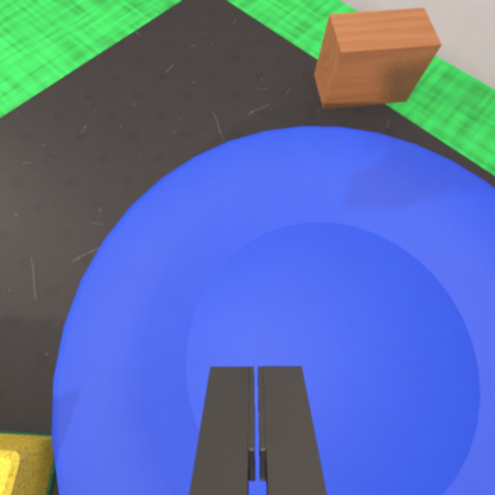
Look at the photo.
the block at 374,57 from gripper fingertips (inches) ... 7.9
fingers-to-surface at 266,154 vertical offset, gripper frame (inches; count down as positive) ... -2.3
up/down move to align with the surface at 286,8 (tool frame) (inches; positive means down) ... -6.4
